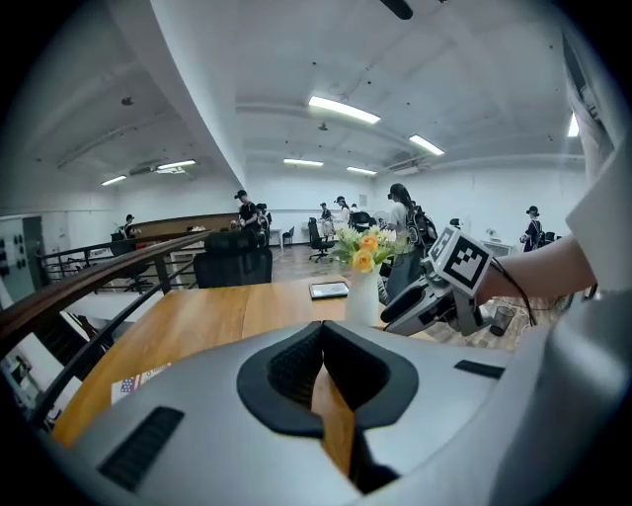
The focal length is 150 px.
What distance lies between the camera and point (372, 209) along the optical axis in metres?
6.659

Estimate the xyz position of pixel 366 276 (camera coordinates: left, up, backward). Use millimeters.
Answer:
(-113, -58, -335)

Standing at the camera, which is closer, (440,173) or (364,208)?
(440,173)

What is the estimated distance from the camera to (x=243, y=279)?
941 mm

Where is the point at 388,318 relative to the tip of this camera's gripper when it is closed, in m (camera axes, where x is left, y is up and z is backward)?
(-0.130, -0.079, -0.153)

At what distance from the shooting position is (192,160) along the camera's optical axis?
3.031 m

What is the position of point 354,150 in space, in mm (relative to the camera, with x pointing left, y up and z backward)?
(-1227, 3458, -4481)

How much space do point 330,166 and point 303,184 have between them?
1327mm

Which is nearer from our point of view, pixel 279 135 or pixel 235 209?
pixel 279 135

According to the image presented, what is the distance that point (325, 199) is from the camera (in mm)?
5859

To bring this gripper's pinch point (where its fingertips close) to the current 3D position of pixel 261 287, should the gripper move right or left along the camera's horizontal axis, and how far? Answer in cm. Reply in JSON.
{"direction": "left", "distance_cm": 30.8}

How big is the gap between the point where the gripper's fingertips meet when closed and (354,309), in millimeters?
272

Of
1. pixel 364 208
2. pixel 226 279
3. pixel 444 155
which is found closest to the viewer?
pixel 226 279

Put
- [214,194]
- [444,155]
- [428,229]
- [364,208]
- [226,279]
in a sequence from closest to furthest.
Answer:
[226,279] < [428,229] < [444,155] < [214,194] < [364,208]

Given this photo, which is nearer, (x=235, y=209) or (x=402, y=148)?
(x=402, y=148)

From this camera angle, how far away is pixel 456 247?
0.151 m

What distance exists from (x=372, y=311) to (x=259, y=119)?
4.267m

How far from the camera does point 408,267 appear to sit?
1.375 m

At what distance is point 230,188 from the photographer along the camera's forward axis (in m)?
4.658

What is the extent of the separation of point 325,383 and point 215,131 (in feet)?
8.271

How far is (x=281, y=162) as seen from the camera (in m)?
5.021

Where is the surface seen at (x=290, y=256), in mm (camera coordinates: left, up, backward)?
(822, -151, -4424)

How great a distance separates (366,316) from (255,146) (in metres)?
5.228

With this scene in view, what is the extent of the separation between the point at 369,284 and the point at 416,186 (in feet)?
20.254

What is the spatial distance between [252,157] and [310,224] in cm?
328.9

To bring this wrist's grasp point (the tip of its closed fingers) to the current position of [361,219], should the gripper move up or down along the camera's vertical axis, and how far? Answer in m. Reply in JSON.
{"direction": "up", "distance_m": 0.447}

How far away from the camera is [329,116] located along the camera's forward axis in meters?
2.711
